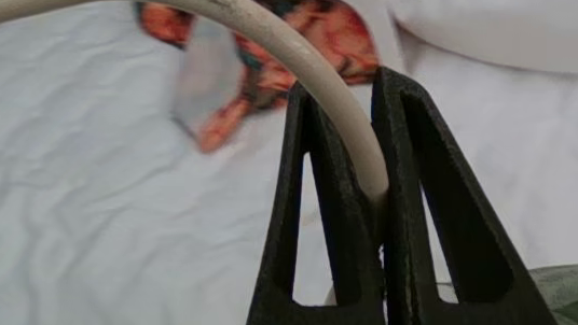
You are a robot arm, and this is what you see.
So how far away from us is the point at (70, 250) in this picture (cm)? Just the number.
70.9
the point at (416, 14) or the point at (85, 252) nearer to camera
point at (85, 252)
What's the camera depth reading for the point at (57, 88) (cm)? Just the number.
87.4
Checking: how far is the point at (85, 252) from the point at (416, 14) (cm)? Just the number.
45.5
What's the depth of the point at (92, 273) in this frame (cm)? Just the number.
68.4
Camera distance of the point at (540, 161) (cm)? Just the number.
69.9
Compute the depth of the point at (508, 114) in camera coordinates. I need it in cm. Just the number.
75.2
